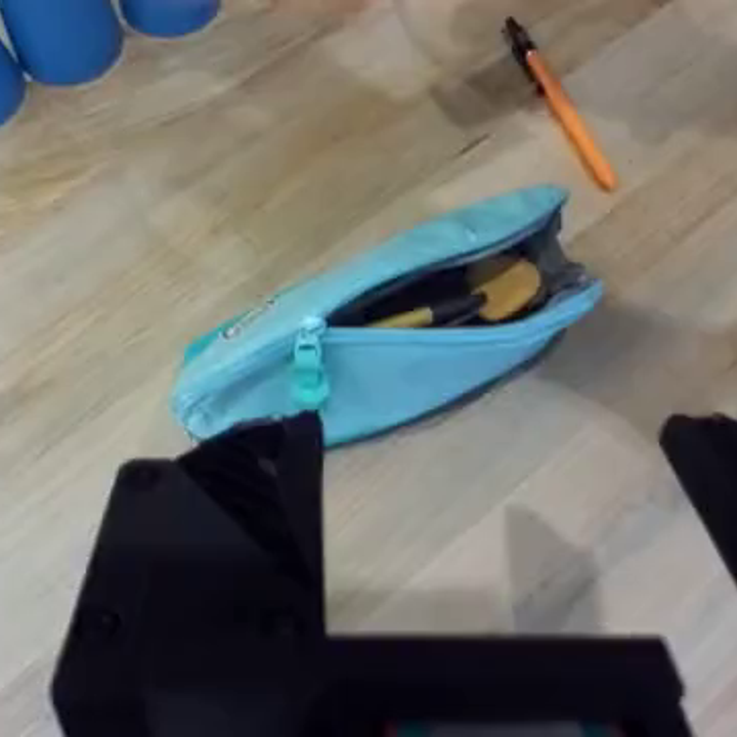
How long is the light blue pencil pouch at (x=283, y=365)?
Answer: 22.9 cm
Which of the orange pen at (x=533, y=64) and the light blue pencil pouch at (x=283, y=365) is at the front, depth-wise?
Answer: The light blue pencil pouch
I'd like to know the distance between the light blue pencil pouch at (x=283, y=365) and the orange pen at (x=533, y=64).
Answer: 29.9 cm
